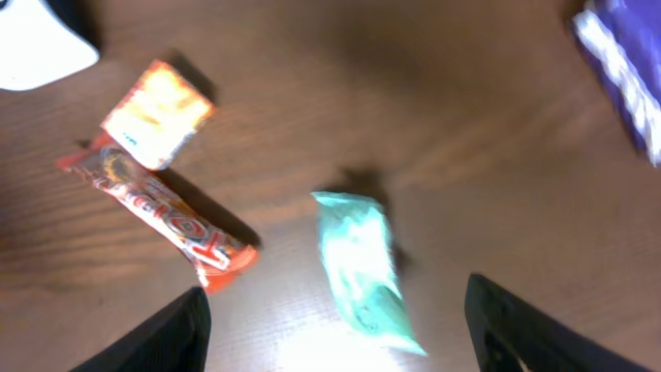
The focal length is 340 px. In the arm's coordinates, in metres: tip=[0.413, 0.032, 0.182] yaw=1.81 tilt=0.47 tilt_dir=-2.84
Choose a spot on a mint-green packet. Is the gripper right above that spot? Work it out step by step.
Mint-green packet: at (354, 230)
Going straight down, the gripper lands at: (334, 240)
Error right in the image ≈ 0.014 m
Error up in the image ≈ 0.008 m
Image right, in the arm's axes = (cos(yaw), sin(yaw)) = (cos(1.81), sin(1.81)) = (-0.237, 0.972)
Image up, in the arm's axes = (-sin(yaw), cos(yaw)) = (-0.972, -0.237)
Move = error right * image right + error up * image up = 0.014 * (-0.237, 0.972) + 0.008 * (-0.972, -0.237) = (-0.011, 0.012) m
Target = tip + move = (0.413, 0.032) + (-0.011, 0.012) = (0.402, 0.044) m
Length of the move = sqrt((-0.011)^2 + 0.012^2) = 0.016 m
Lined up (within 0.02 m)? 0.016 < 0.02, so yes
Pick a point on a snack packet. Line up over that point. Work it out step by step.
Snack packet: at (219, 256)
Going straight down, the gripper lands at: (334, 240)
Error right in the image ≈ -0.088 m
Error up in the image ≈ -0.015 m
Image right, in the arm's axes = (cos(yaw), sin(yaw)) = (cos(1.81), sin(1.81)) = (-0.237, 0.972)
Image up, in the arm's axes = (-sin(yaw), cos(yaw)) = (-0.972, -0.237)
Move = error right * image right + error up * image up = -0.088 * (-0.237, 0.972) + (-0.015) * (-0.972, -0.237) = (0.035, -0.082) m
Target = tip + move = (0.413, 0.032) + (0.035, -0.082) = (0.448, -0.050) m
Length of the move = sqrt(0.035^2 + (-0.082)^2) = 0.089 m
Already lined up (within 0.02 m)? 0.089 >= 0.02, so no
